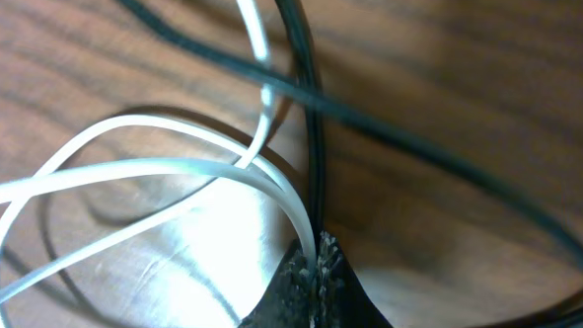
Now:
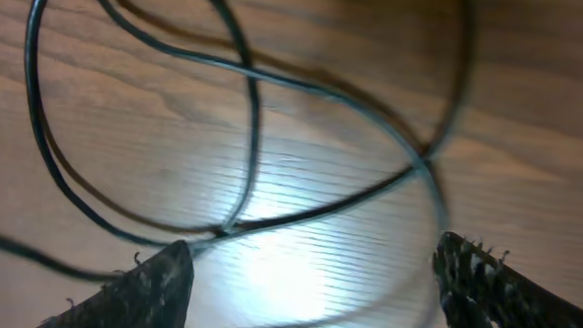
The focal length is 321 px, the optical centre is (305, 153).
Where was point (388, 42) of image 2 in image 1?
[524, 116]
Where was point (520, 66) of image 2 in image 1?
out of view
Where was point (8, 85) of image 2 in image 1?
out of view
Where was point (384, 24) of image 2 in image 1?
[522, 83]
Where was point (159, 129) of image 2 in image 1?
[106, 207]
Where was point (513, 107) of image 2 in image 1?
out of view
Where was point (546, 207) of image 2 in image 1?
out of view
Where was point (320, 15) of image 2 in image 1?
[409, 53]
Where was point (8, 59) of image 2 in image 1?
out of view
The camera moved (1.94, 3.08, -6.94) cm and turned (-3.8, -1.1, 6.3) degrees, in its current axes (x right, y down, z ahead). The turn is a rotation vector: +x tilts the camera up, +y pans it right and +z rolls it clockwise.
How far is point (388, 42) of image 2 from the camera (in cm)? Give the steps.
In image 1: (524, 116)
Lens distortion: small
Without the rotation = (524, 116) rotated by (3.8, 1.1, -6.3) degrees = (529, 69)
Parallax in x = 529 - 388 = 141 px
Pixels from centre = 529 - 305 = 224 px
Depth = (focal length × move right - pixels from centre × move ahead) / parallax = (321 × 1.94 - 224 × (-6.94)) / 141 = (622.74 - (-1554.56)) / 141 = 2177.3 / 141 = 15.4 cm
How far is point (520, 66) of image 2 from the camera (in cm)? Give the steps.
In image 1: out of view, so can't triangulate
Depth by eye ≈ 14.9 cm
